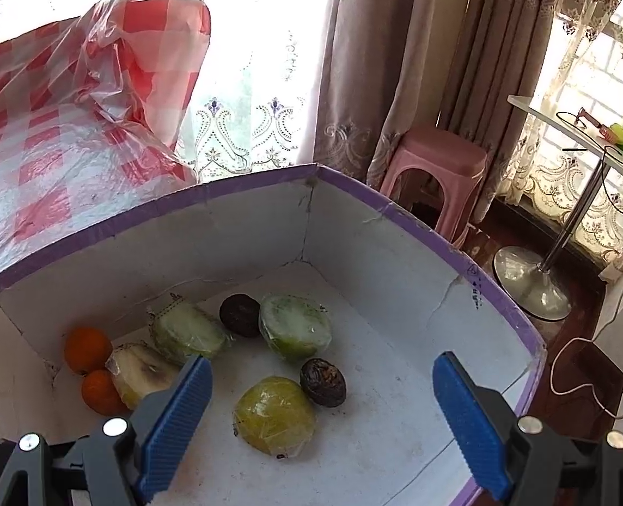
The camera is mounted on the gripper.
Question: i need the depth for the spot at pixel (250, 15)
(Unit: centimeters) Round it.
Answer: 77 cm from the camera.

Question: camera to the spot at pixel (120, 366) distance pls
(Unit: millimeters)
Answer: Maybe 195 mm.

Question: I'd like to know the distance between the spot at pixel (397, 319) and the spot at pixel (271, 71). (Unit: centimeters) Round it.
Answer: Around 95 cm, point to point.

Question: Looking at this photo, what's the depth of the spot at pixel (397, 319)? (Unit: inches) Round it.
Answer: Estimated at 11 in.

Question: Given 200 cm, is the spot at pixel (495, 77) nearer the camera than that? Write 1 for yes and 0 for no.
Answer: 1

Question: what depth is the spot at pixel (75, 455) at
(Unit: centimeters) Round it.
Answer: It's roughly 6 cm from the lens.

